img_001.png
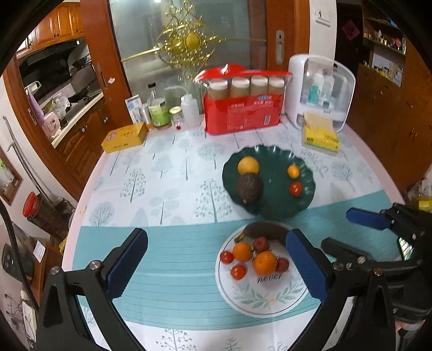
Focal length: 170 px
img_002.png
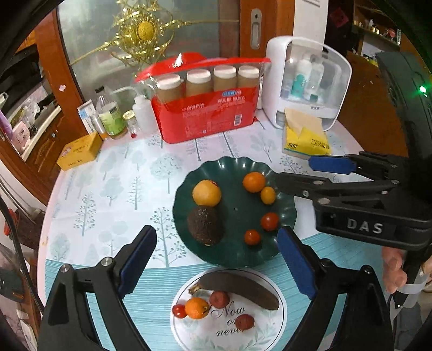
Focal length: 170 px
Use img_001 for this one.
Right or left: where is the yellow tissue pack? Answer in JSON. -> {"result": "right"}
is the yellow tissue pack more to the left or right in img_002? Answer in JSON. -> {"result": "right"}
